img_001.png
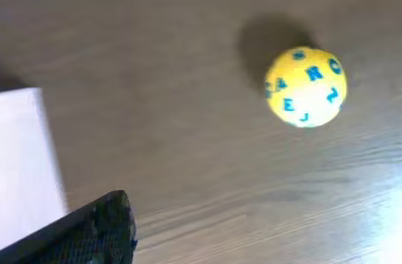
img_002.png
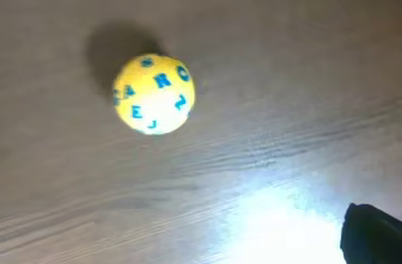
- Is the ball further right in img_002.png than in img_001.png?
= no
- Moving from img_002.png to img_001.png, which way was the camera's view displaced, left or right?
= left
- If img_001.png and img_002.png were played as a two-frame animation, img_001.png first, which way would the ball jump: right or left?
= left
